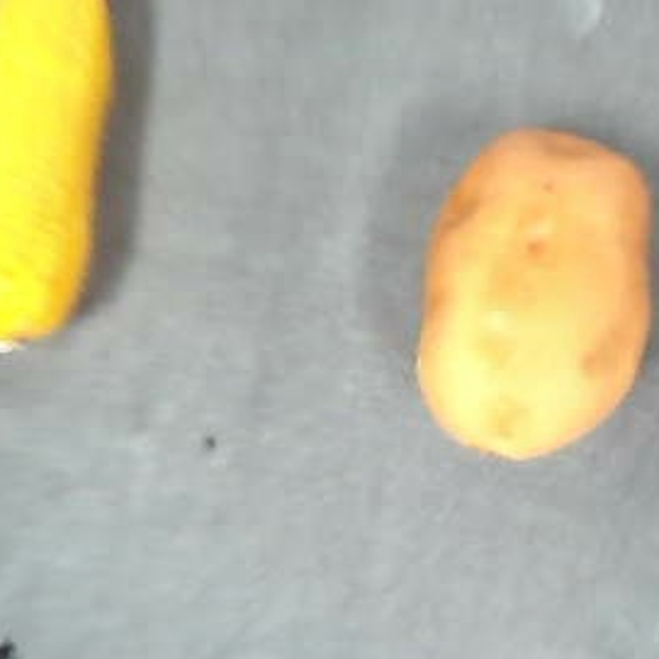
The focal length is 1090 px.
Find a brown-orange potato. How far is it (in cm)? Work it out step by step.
Pixel: (536, 290)
Opposite edges: (523, 457), (553, 130)
Size in pixels = √((553 - 523)² + (457 - 130)²) = 328 px
Real size ≈ 9.0 cm
Depth = focal length × real size / size in pixels = 1090 × 9.0 / 328 = 29.9 cm
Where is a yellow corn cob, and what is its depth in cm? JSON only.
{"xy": [15, 147], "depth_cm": 32.9}
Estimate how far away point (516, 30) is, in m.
0.352
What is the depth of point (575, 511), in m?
0.331
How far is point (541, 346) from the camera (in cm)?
28.4
